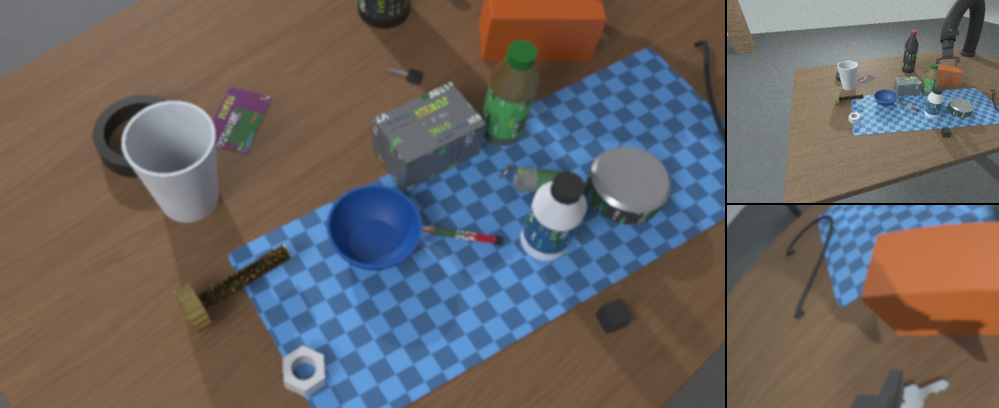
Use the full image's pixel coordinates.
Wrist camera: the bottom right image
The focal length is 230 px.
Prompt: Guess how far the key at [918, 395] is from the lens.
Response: approximately 6.9 in

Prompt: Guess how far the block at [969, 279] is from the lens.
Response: approximately 4.9 in

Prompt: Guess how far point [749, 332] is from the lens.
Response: approximately 14.2 in

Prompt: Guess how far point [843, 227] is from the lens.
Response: approximately 13.6 in

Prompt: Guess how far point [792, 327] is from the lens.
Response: approximately 11.9 in

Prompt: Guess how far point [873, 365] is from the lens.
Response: approximately 8.4 in

